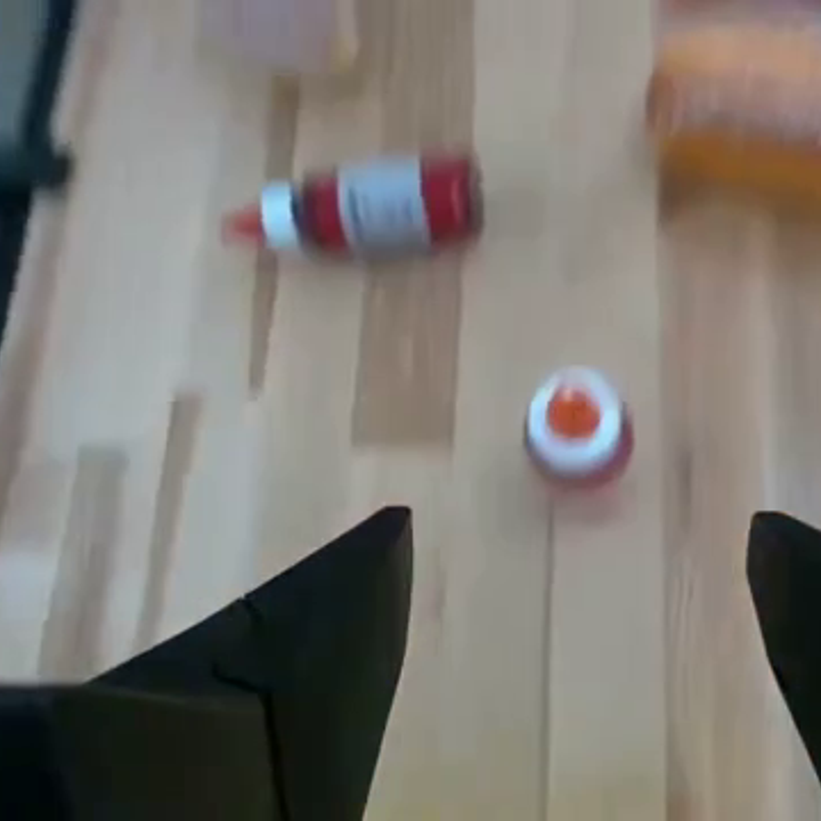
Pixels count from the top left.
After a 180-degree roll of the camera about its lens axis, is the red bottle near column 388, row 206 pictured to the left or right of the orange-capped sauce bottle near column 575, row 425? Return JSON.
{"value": "right"}
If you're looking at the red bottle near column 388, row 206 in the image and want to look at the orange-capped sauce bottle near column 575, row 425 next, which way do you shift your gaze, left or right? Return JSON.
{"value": "right"}
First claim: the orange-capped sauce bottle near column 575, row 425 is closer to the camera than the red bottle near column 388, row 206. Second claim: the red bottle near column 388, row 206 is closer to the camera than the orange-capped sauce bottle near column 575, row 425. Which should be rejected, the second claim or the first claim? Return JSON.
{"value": "the second claim"}
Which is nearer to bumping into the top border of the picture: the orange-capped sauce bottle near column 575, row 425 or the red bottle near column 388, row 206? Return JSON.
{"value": "the red bottle"}
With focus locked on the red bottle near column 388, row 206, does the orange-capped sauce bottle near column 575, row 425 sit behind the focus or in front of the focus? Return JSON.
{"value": "in front of the focus"}
